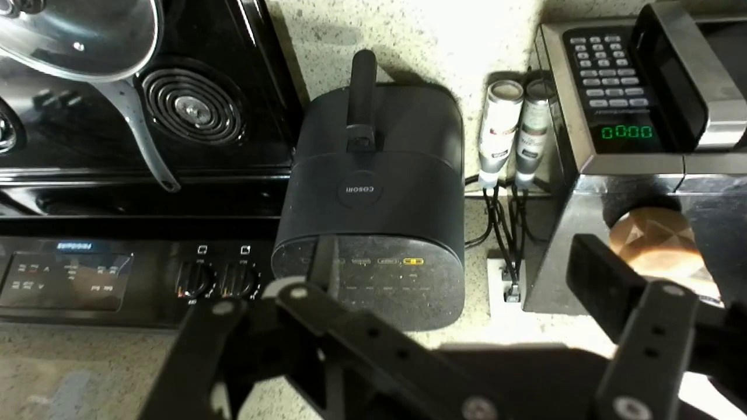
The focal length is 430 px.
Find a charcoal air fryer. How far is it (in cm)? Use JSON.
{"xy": [383, 193], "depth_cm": 51.4}
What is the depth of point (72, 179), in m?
0.80
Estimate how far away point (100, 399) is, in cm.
71.5
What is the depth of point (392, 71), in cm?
62.5
